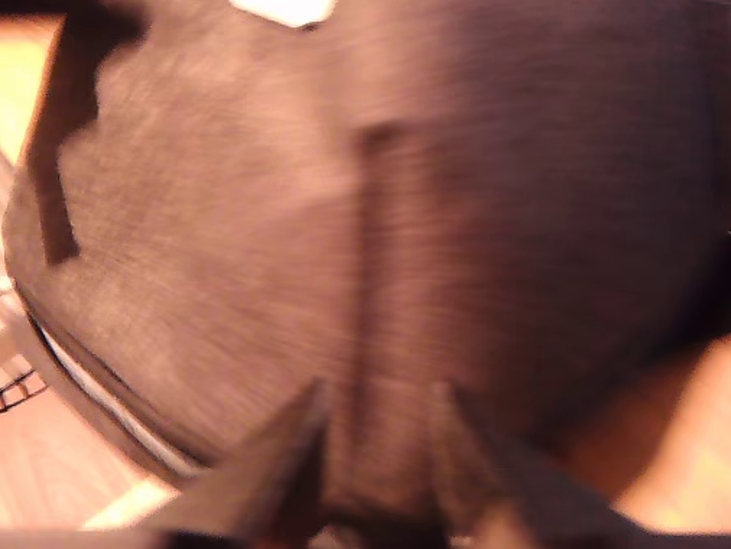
Prompt: Has the point at [15, 382] got more than 30 inches of space between it and the camera?
Response: Yes.

Prompt: How far back from the point at [571, 513] is the point at [645, 435] along the optical axis, in inches? Digits only.
Response: 9.1

Prompt: Along the viewing direction, how far away is the point at [525, 542], in inches? Digits only.
Response: 3.1

Prompt: Would you say the point at [3, 499] is behind the point at [194, 526], depth-wise, from the camera's view?
Response: Yes.

Prompt: At what distance from the camera does the point at [535, 542] appear, in inches? Digits only.
Response: 3.0

